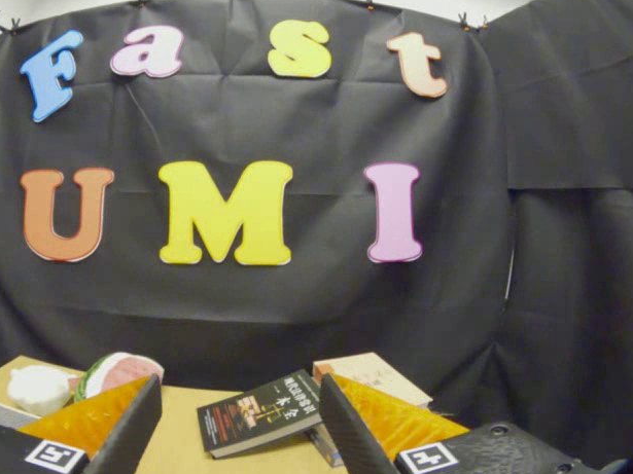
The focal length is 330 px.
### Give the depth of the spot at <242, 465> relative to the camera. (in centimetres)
46.3

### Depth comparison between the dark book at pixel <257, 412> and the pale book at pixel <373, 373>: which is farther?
pale book

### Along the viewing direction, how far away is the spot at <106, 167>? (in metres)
0.792

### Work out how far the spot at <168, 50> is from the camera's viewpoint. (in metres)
0.810

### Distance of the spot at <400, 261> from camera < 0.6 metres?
No

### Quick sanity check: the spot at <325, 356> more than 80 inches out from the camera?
No

